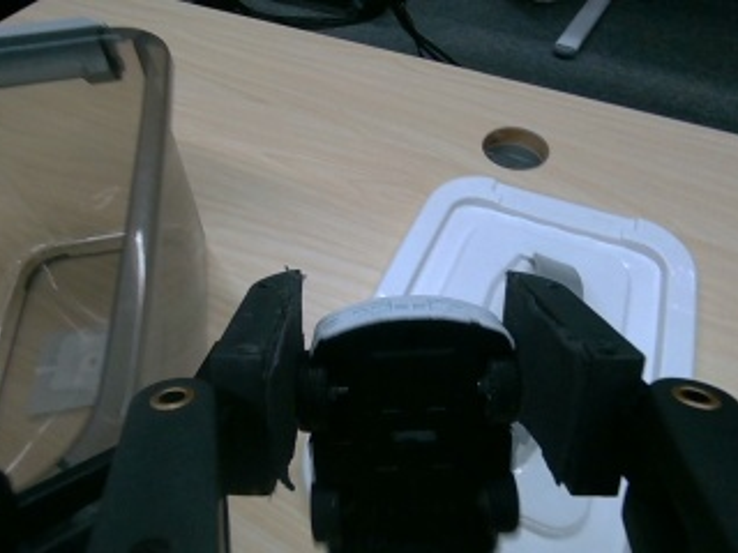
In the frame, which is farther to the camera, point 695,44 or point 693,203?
point 695,44

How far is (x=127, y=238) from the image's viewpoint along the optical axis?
169mm

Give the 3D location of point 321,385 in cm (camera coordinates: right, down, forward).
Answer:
(-0.8, 1.9, 8.8)

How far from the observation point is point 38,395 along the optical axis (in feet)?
0.894

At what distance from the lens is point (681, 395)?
0.226ft

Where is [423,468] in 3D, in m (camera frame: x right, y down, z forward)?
(0.010, 0.035, 0.092)

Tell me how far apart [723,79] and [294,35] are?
5.020 ft

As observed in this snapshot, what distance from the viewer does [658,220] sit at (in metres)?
0.335

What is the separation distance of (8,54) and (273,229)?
16.9 centimetres

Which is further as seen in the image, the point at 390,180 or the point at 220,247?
the point at 390,180

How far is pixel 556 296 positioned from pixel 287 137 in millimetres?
341

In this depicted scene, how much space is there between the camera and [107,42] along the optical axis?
24.6cm

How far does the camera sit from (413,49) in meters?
1.606

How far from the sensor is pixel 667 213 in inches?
13.30

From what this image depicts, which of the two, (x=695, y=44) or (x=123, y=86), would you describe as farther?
(x=695, y=44)

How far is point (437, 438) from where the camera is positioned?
91 mm

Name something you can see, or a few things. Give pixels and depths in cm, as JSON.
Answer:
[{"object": "small toy car", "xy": [409, 392], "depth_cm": 9.0}, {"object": "lid", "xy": [637, 263], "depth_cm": 30.6}]

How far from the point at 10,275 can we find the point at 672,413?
0.376 metres
